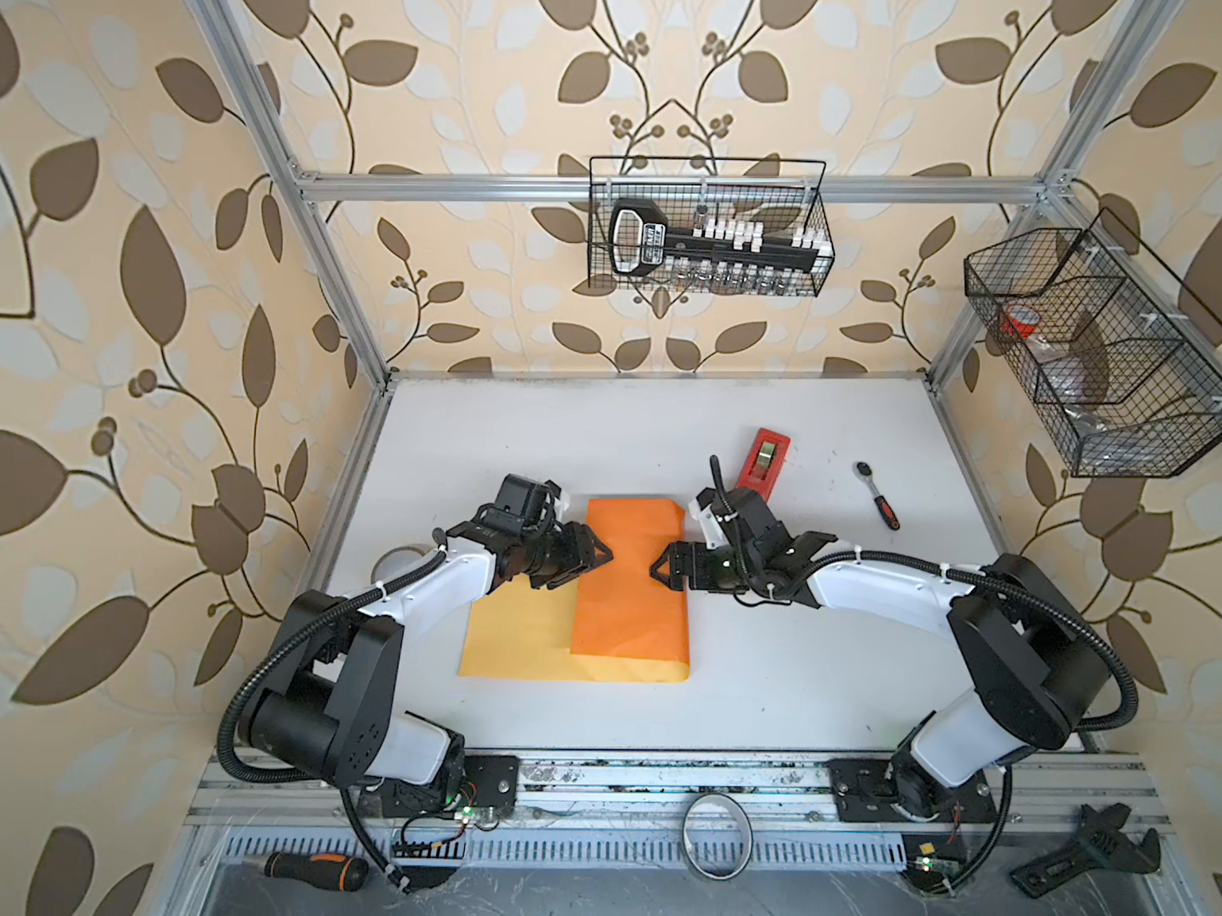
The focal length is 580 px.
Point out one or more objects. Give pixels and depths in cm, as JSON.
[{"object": "ratchet wrench red handle", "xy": [862, 469], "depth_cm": 106.3}]
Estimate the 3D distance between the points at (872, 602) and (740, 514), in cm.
17.9
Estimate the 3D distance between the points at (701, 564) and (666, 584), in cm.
6.0
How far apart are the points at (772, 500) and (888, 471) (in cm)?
22.5
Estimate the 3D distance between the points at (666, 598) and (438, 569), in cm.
38.8
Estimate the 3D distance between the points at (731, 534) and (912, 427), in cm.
61.0
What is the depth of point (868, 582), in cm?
57.0
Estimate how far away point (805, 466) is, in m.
1.081
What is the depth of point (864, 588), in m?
0.573
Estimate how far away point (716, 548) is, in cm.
82.0
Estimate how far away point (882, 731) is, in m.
0.802
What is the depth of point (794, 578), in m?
0.645
